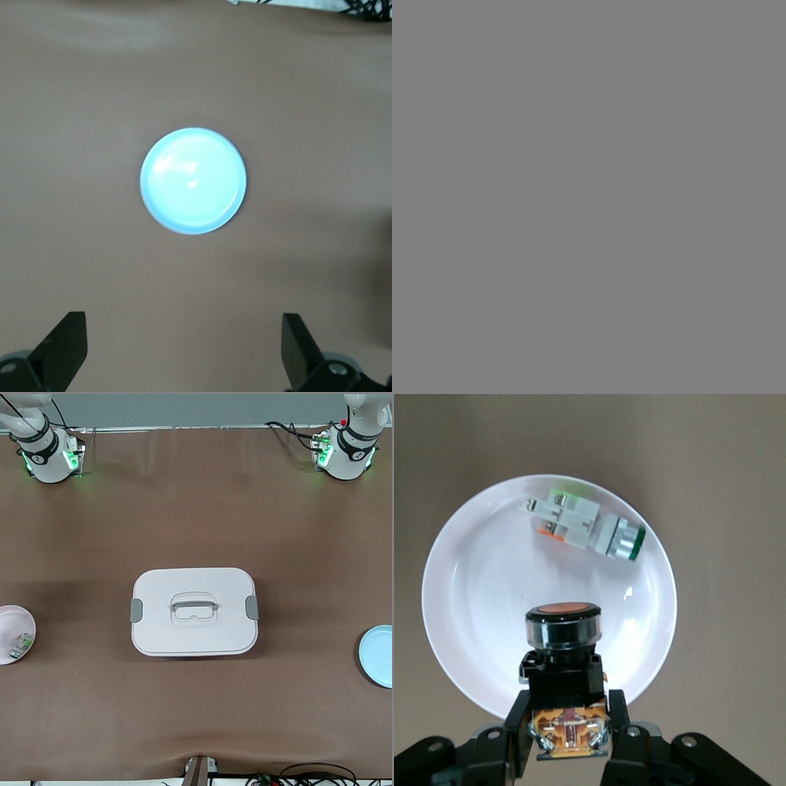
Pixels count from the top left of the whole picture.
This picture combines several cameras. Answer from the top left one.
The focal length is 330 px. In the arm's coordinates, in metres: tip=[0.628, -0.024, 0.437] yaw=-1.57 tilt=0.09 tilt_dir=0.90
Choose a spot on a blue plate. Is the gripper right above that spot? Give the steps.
Blue plate: pixel (194, 180)
Spot straight below the gripper: (216, 232)
Error right in the picture ≈ -0.037 m
Error up in the picture ≈ 0.094 m
Picture right, in the arm's axes = (cos(yaw), sin(yaw)) = (cos(-1.57), sin(-1.57)) = (0.001, -1.000)
Picture up, in the arm's axes = (-sin(yaw), cos(yaw)) = (1.000, 0.001)
Move = error right × picture right + error up × picture up = -0.037 × (0.001, -1.000) + 0.094 × (1.000, 0.001) = (0.094, 0.037) m
Goal = tip + move = (0.628, -0.024) + (0.094, 0.037) = (0.722, 0.013) m
Length of the move = √(0.094² + 0.037²) = 0.101 m
Lined up (within 0.02 m)? 0.101 ≥ 0.02, so no
